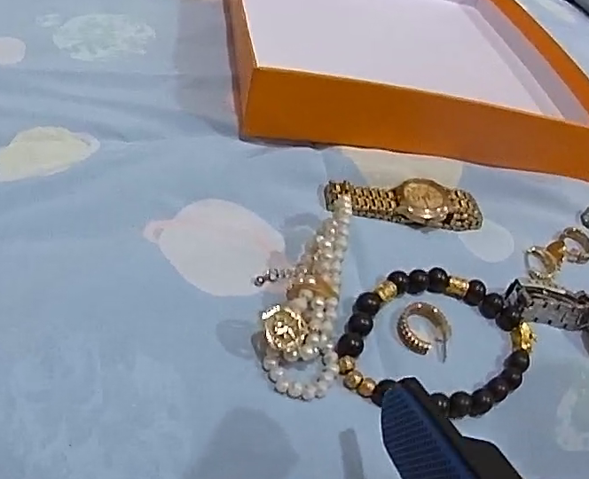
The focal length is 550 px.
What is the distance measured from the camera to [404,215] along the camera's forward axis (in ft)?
0.672

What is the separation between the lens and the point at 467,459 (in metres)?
0.087

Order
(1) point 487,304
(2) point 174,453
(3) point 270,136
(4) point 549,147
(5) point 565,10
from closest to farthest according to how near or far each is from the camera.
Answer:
(2) point 174,453 → (1) point 487,304 → (3) point 270,136 → (4) point 549,147 → (5) point 565,10

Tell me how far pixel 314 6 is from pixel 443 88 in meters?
0.098

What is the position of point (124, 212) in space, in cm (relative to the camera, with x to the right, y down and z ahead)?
(-5.6, -0.9, 17.5)

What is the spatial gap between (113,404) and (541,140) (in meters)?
0.208

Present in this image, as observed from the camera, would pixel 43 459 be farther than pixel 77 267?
No

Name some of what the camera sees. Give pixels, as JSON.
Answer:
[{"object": "black bead bracelet", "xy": [436, 339]}]

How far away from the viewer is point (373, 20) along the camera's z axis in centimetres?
32.2

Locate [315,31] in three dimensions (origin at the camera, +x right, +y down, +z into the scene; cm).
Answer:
(1.6, -11.6, 29.4)

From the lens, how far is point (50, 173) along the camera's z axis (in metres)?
0.179

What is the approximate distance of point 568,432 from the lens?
0.159 meters

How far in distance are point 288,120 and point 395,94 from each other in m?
0.043

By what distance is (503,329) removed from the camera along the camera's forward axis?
18.2cm

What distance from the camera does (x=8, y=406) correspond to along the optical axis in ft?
0.401

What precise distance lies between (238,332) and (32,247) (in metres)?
0.070

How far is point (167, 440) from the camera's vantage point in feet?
0.425

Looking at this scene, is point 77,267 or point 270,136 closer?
point 77,267
